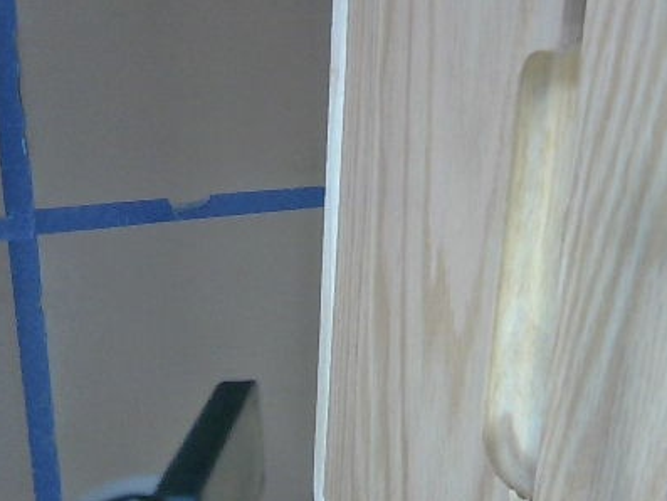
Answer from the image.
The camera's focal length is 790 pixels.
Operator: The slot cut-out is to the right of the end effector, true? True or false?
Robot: True.
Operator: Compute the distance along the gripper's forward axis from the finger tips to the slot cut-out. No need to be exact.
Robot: 0.07 meters.
